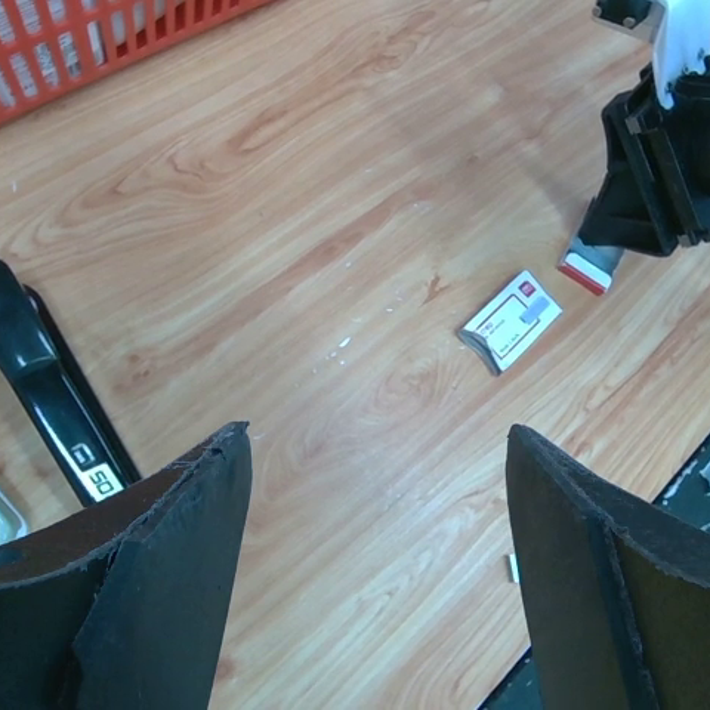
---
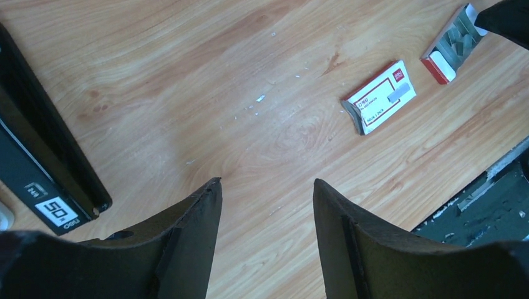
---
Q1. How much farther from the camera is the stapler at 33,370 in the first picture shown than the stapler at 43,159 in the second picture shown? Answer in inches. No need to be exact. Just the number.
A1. 6

